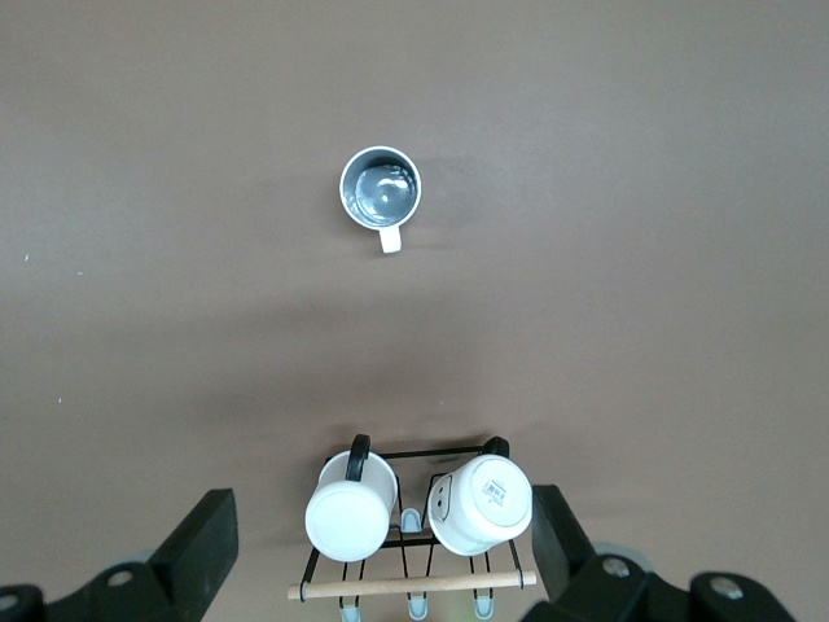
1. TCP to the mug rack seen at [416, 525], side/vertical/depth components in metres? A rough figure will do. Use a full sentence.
Move the gripper 0.01 m right, 0.21 m down and 0.36 m forward.
